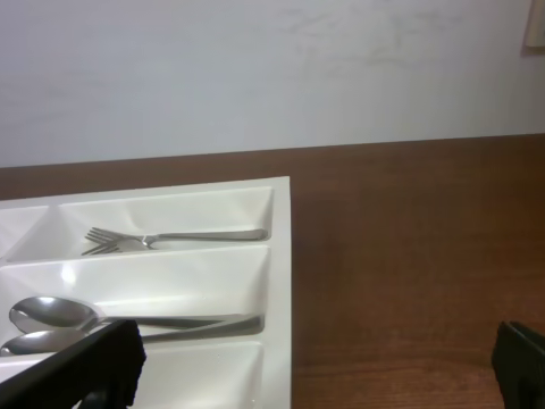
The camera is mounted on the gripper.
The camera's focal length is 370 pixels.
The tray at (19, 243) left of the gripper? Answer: yes
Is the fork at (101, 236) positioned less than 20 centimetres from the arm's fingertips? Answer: no
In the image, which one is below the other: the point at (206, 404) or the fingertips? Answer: the point at (206, 404)
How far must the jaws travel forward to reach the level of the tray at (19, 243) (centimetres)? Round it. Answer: about 23 centimetres
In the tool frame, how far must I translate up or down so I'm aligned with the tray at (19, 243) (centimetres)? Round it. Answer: down: 11 centimetres
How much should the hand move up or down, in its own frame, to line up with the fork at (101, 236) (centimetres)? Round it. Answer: down: 13 centimetres
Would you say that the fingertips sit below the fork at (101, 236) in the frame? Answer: yes
